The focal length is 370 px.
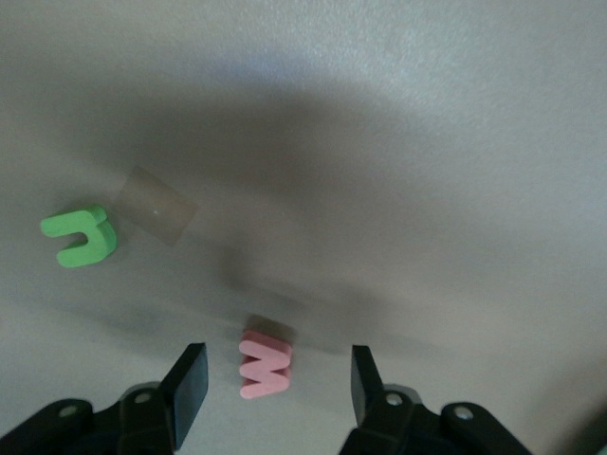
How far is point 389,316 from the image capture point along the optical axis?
17.1 cm

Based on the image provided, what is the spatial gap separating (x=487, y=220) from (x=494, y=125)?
0.039 metres

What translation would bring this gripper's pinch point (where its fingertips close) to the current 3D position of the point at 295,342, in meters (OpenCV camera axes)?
(0.006, -0.005, 0.013)

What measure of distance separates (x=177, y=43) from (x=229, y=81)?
2.2 cm

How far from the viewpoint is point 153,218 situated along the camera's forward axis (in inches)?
6.08

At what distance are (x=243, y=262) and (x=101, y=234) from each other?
2.32 inches

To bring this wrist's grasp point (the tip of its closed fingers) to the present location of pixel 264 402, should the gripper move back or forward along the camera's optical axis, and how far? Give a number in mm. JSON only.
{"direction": "forward", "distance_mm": 27}

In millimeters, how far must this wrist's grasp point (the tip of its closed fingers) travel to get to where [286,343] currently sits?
13

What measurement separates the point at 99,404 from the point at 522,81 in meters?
0.246

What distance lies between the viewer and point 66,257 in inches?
5.99

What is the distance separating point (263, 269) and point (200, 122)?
66 millimetres

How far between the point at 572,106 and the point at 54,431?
20.0 cm

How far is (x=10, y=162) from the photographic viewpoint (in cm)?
14.7

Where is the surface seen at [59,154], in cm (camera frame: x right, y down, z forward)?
(-9.9, -3.0, 14.5)

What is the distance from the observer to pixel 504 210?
0.152 meters

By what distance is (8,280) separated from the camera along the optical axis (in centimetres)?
16.6

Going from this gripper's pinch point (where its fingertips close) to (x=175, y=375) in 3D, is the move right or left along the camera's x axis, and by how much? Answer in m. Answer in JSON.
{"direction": "left", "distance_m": 0.035}

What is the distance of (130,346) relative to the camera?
17.8 centimetres

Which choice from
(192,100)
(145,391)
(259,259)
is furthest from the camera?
(259,259)

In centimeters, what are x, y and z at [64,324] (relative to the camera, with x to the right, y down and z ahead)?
(-11.6, 4.6, 17.4)

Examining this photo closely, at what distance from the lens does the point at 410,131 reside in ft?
0.462

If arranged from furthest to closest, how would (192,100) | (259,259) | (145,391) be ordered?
(259,259), (192,100), (145,391)

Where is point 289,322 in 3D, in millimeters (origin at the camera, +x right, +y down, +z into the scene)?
(-8, 44, 173)

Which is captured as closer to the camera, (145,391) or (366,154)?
(145,391)

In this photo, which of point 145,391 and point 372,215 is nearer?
point 145,391

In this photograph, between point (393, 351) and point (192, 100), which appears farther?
point (393, 351)

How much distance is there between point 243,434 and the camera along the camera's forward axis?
19.9 cm
